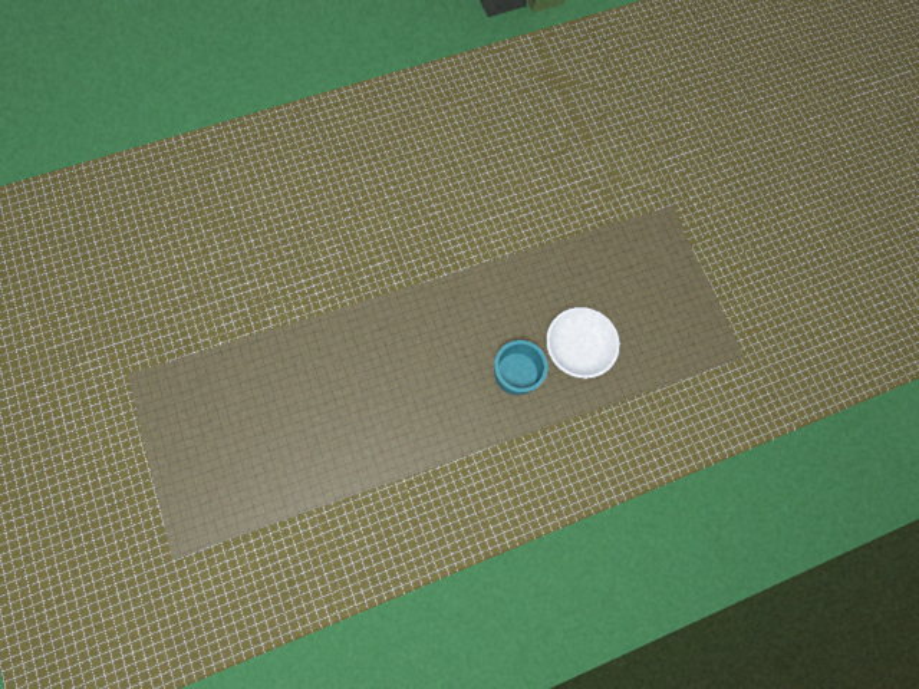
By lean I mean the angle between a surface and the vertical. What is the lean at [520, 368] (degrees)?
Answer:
Roughly 90°
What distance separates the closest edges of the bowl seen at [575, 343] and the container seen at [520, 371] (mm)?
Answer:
Roughly 12mm
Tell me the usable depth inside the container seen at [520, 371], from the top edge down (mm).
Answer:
Roughly 29mm
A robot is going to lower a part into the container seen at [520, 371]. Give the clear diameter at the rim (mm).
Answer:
Roughly 49mm
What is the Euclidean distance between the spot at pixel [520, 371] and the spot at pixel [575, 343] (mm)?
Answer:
Roughly 73mm
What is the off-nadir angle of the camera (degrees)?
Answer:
Roughly 17°
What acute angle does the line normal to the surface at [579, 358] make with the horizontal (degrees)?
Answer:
Roughly 88°
